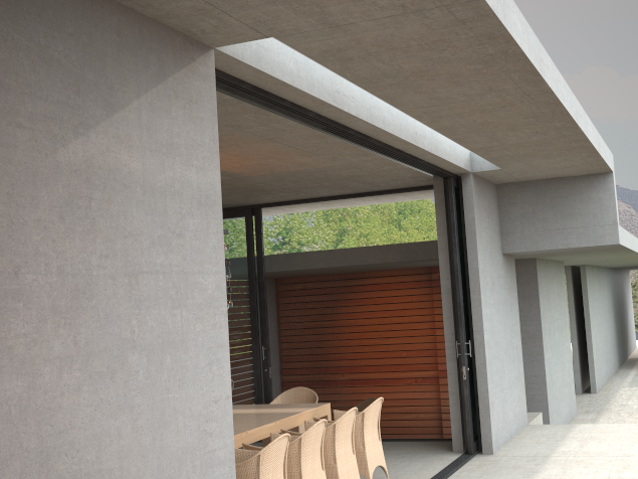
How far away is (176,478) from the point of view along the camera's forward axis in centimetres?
417

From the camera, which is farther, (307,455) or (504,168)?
(504,168)

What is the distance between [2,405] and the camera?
3.20m

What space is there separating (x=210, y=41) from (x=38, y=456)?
2356mm

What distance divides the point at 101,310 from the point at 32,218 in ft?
1.77

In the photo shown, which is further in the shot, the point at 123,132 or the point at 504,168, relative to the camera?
the point at 504,168

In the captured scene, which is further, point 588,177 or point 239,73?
point 588,177

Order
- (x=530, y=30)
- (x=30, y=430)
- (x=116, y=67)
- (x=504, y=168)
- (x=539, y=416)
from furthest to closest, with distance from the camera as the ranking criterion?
(x=539, y=416) → (x=504, y=168) → (x=530, y=30) → (x=116, y=67) → (x=30, y=430)

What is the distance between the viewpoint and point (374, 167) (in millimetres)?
9567

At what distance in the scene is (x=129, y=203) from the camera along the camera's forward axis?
4002mm

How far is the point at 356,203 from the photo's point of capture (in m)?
13.0

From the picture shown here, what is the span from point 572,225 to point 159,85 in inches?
319

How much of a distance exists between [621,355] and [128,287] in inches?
1029

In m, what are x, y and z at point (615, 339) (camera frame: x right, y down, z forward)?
(8.83, 2.97, 26.22)

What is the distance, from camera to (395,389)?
50.4 ft

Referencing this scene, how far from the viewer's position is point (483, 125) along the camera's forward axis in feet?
24.7

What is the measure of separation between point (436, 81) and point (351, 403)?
10551 millimetres

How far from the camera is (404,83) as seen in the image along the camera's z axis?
5.87 m

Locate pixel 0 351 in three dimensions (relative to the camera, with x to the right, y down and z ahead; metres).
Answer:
(-1.13, 0.40, 3.21)

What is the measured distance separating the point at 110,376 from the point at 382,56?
2.52 m

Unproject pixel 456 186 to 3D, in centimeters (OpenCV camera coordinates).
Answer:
(164, -63, 1053)

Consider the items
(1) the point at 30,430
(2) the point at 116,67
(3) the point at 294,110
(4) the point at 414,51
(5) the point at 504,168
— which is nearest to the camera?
(1) the point at 30,430

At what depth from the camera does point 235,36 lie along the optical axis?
15.3 ft
